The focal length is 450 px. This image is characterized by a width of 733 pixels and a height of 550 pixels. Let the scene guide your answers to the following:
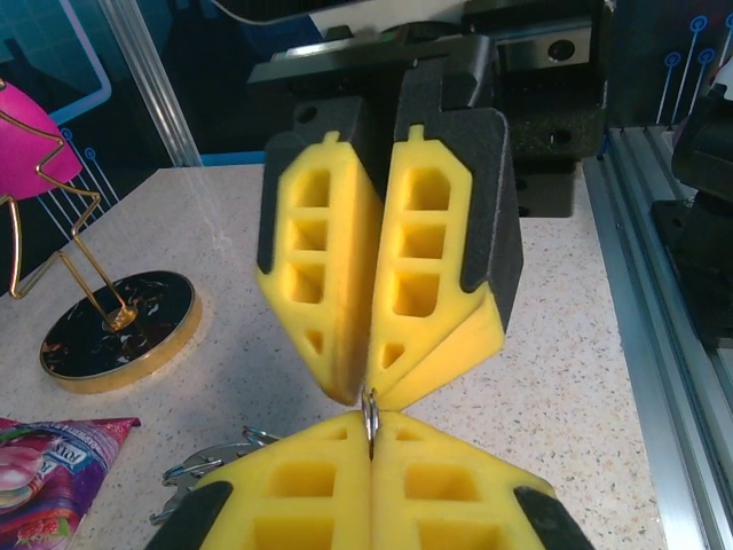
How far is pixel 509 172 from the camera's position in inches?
3.90

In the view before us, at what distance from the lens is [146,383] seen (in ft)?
1.325

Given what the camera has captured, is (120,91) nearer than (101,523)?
No

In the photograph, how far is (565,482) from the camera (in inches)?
10.86

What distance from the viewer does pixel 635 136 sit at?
1.983 feet

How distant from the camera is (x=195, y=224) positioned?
24.57 inches

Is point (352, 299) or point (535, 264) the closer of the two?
point (352, 299)

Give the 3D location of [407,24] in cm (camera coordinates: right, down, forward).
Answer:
(1.1, -7.0, 12.4)

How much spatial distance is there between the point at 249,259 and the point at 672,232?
17.82 inches

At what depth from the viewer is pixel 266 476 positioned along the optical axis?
68 millimetres

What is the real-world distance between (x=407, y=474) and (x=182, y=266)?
53.1 cm

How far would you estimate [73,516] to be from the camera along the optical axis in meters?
0.299

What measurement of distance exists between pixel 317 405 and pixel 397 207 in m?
0.284

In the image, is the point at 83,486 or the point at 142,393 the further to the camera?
the point at 142,393

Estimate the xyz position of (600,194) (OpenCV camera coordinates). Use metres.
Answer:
(0.273, -0.093, 0.515)

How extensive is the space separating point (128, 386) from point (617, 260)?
474 millimetres

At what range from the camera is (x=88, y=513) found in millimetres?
314
